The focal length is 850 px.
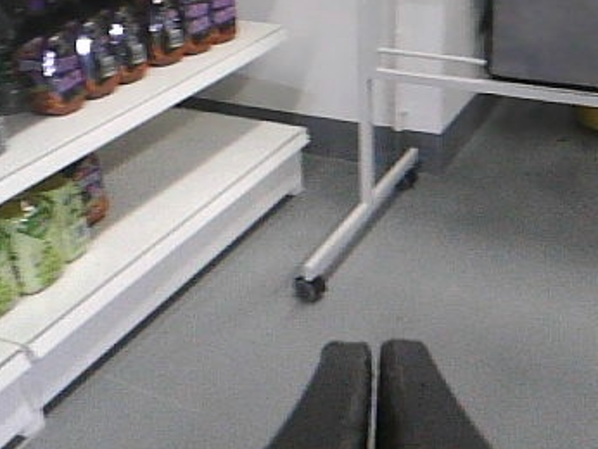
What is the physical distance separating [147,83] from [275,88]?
682 mm

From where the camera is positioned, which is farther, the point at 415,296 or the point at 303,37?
the point at 303,37

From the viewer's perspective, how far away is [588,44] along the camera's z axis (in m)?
1.473

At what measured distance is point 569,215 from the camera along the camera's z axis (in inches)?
77.16

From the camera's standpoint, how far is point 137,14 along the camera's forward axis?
1.652 meters

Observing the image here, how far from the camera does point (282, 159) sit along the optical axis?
2.001 m

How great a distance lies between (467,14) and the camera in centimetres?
209.6

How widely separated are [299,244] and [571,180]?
726 mm

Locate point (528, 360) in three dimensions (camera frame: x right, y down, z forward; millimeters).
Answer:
(411, 245, 1521)

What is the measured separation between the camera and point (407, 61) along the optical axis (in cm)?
202.9

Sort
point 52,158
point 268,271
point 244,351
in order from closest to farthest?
1. point 52,158
2. point 244,351
3. point 268,271

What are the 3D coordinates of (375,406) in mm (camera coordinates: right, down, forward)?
(9, 22, 104)

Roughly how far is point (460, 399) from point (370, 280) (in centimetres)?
40.1

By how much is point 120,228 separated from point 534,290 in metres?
0.833

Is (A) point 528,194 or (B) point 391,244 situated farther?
(A) point 528,194

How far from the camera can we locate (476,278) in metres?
1.761

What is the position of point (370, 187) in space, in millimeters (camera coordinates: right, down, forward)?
(159, -82, 1890)

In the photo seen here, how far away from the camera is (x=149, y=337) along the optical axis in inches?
65.63

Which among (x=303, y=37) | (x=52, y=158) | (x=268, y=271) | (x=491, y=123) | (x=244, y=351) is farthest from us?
(x=491, y=123)

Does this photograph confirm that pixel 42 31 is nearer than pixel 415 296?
Yes

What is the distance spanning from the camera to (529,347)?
1.550 meters

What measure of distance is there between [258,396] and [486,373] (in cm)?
40.0
